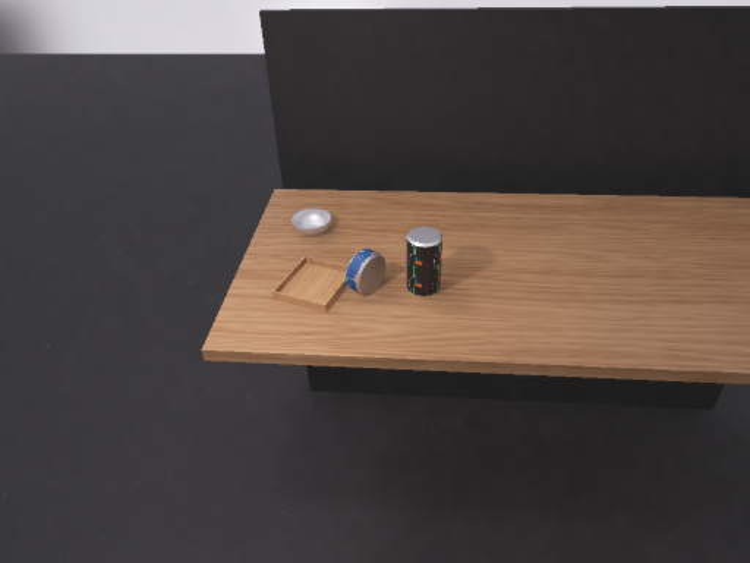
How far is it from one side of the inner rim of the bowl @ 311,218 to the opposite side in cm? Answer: 8.5 cm.
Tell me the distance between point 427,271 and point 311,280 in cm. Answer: 24.0 cm.
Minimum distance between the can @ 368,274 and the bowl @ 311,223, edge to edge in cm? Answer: 18.0 cm.
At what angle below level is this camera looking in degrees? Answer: 37°.
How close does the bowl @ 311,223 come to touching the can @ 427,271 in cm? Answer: 24.1 cm.
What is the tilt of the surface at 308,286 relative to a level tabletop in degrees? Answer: 0°.
